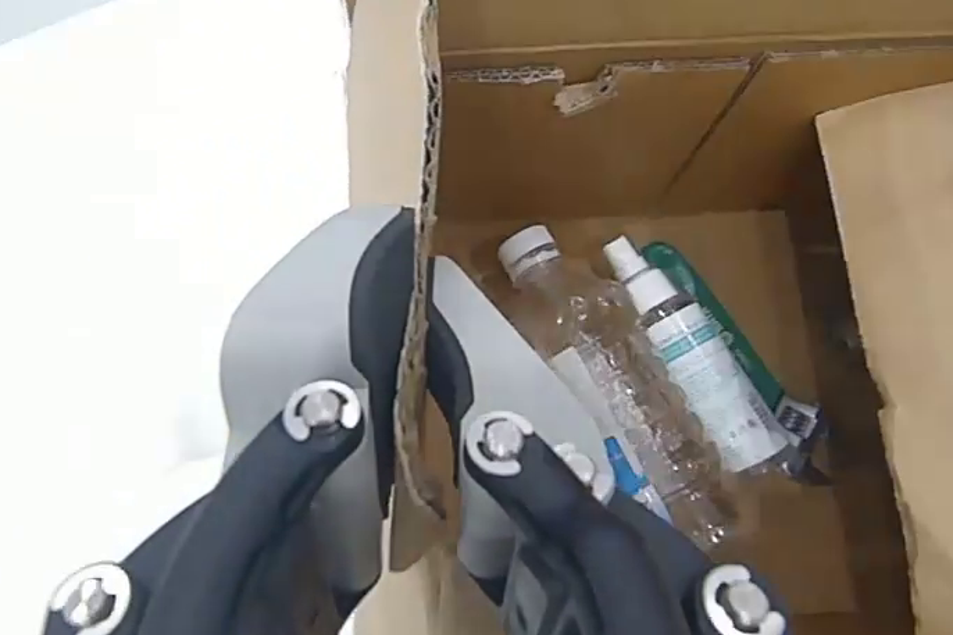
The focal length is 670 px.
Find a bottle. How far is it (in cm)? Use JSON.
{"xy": [684, 335], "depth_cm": 31.3}
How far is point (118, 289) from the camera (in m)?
0.44
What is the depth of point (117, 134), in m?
0.48
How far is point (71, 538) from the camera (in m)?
0.40
